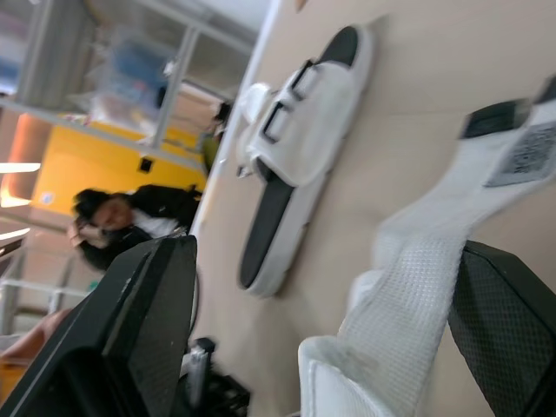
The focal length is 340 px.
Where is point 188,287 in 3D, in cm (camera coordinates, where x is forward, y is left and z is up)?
(9.0, 2.4, -2.1)

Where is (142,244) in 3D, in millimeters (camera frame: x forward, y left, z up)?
(82, 33, -8)

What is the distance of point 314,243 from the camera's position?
28.3 cm

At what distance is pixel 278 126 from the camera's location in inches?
10.99

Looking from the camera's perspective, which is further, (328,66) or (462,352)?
(328,66)

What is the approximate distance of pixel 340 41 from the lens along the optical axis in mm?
315

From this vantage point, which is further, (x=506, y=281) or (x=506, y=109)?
(x=506, y=109)

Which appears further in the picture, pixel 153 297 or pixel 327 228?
pixel 327 228

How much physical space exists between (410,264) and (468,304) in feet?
0.053

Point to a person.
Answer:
(113, 228)

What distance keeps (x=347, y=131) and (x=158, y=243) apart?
0.779 ft

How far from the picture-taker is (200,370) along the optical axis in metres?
0.212

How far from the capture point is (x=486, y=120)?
153 millimetres

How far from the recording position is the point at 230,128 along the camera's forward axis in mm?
834

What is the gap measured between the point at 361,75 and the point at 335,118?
0.140 feet

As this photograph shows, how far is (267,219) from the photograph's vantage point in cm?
32.6

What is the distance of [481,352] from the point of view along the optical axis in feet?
0.242

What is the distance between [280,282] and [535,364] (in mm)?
257
